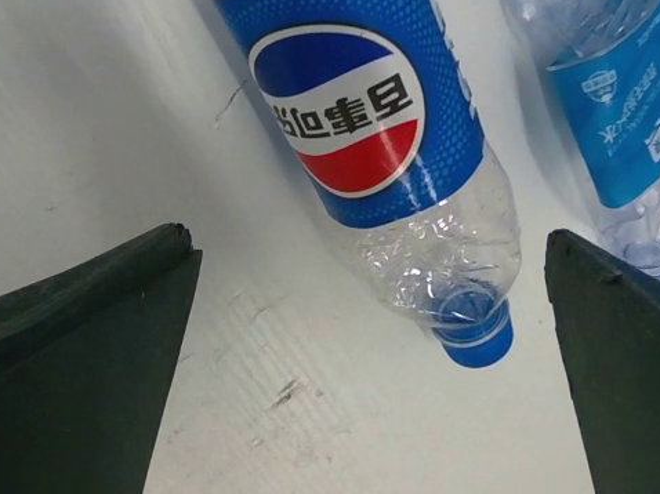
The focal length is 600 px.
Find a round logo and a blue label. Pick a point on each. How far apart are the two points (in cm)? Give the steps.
Round logo: pixel (336, 76), depth ~ 14.9 cm
Blue label: pixel (340, 28), depth ~ 14.3 cm
Offset in the image plane ~ 1.1 cm
Depth offset = 14.9 - 14.3 = 0.6 cm
Straight-line distance = sqrt(offset in the image plane**2 + depth offset**2) = sqrt(1.1**2 + 0.6**2) = 1.3 cm
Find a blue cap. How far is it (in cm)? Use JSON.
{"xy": [474, 336], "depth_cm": 22.4}
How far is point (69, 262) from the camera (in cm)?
17.9
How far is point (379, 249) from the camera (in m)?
0.185
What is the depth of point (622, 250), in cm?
28.6
